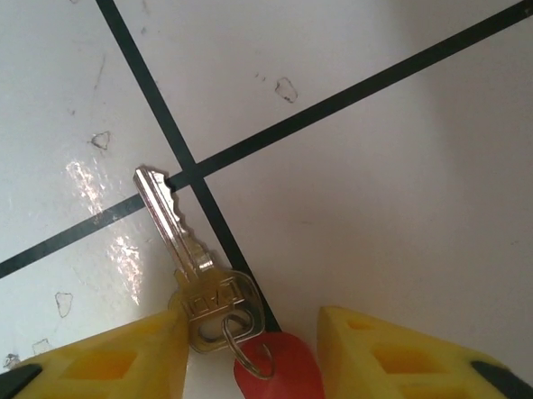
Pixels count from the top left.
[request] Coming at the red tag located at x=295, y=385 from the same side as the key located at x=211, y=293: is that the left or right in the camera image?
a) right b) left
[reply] b
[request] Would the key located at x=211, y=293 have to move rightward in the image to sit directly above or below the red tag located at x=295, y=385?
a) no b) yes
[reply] b
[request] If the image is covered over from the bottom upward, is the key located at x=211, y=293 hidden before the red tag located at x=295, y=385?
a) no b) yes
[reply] a
